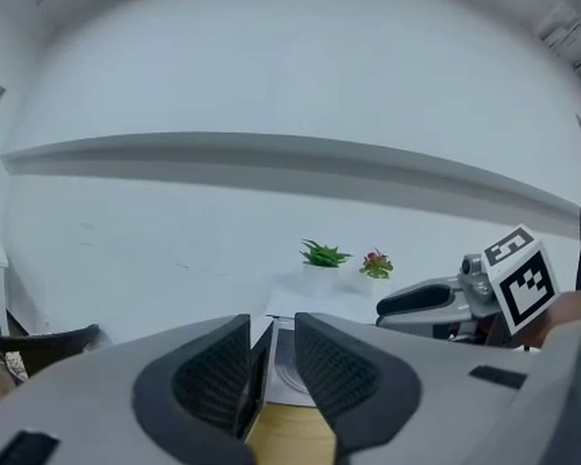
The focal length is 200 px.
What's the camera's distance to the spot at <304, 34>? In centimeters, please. 63.4 cm.
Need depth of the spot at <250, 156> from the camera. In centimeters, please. It's 77.9 cm away.
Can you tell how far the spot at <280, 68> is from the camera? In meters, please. About 0.627 m.
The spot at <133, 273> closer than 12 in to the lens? No.
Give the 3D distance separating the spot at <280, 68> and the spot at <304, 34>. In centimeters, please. 23.4 cm or so.
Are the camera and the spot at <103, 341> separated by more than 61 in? No.
